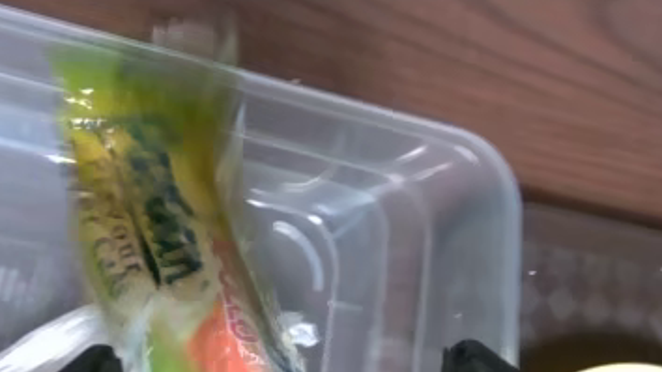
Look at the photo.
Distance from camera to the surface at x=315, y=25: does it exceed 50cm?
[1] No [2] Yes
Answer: 1
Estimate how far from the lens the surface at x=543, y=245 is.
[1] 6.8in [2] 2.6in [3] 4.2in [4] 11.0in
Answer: 4
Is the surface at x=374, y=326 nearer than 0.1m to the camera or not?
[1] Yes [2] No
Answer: 2
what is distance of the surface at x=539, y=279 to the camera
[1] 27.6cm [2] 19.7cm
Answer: 1
